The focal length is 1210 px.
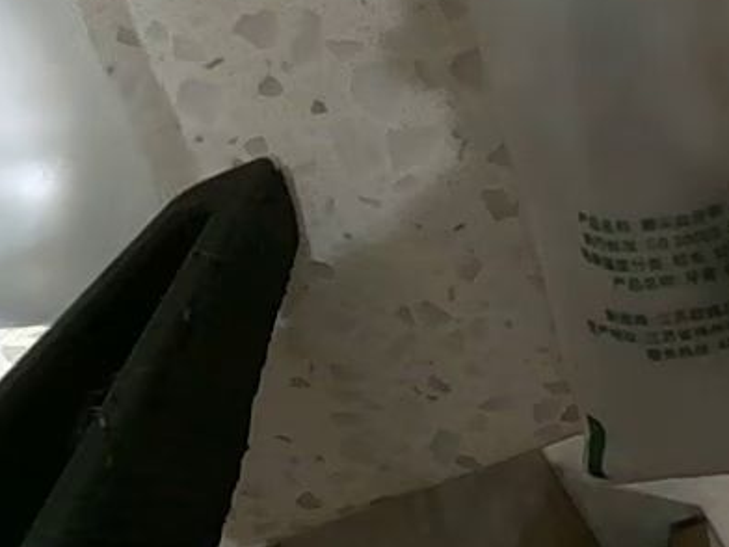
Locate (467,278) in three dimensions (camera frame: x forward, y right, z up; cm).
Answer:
(13.6, 1.2, 0.0)

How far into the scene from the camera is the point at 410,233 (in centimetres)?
13.4

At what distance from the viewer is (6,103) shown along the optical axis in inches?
4.59

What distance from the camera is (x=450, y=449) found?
0.149 metres

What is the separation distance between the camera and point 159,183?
0.427 feet

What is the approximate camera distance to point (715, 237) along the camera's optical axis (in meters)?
0.109

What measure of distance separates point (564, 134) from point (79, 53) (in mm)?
45

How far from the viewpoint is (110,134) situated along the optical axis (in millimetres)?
122

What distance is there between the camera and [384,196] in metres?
0.132

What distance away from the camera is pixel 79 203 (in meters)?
0.122

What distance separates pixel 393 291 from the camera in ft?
0.452

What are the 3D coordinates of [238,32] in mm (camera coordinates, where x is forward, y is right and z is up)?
(125, -12, 24)

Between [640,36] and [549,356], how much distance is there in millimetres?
45

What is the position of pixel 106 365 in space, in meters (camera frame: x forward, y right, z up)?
(0.099, -0.019, -0.007)
